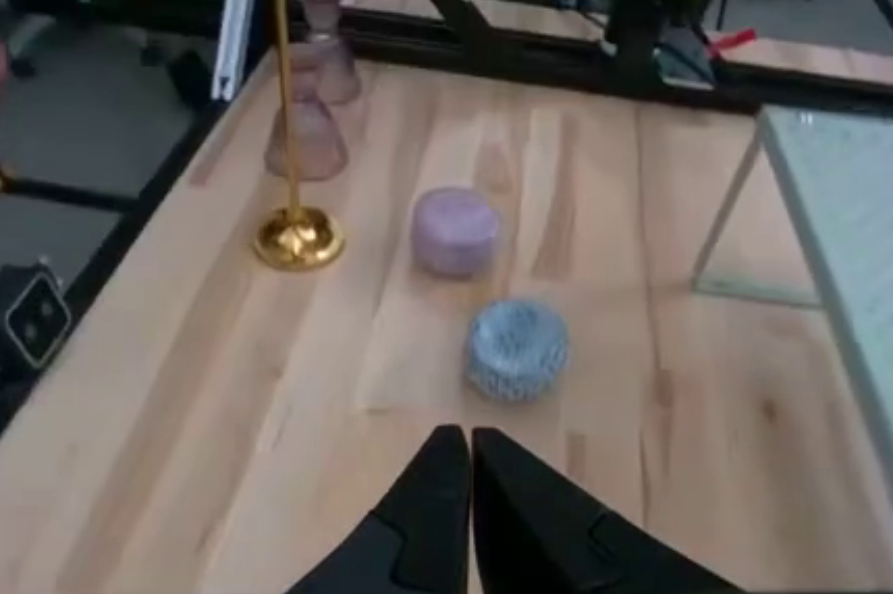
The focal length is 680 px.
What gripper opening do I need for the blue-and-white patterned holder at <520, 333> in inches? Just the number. 2.3
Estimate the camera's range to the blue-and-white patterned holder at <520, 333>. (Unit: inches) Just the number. 15.5
